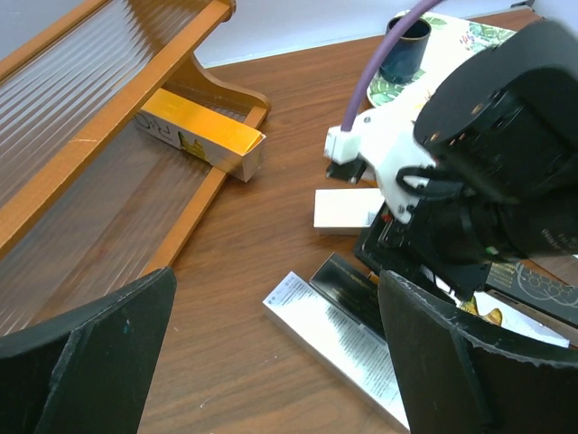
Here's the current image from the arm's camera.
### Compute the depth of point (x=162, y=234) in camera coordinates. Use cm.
It's about 39.9 cm away.

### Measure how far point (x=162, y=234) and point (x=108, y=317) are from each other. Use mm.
Approximately 321 mm.

